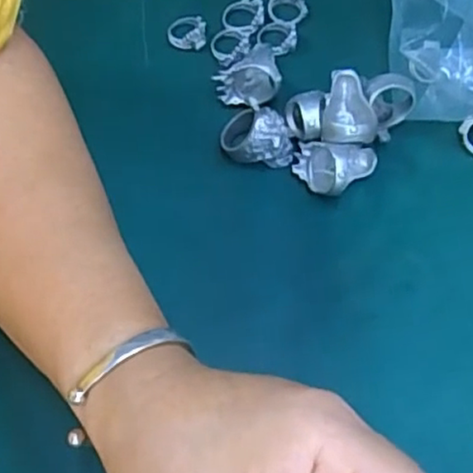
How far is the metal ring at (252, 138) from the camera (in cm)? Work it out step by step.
Edge pixels: (219, 144), (293, 144)
True size ≈ 3.7 cm
Apparent size = 293 - 219 = 74 px
Focal length ≈ 630 px
Depth = focal length × true size / apparent size = 630 × 3.7 / 74 = 31.5 cm
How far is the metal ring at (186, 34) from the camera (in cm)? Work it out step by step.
Edge pixels: (166, 34), (206, 34)
True size ≈ 2.3 cm
Apparent size = 206 - 166 = 40 px
Depth = focal length × true size / apparent size = 630 × 2.3 / 40 = 36.2 cm
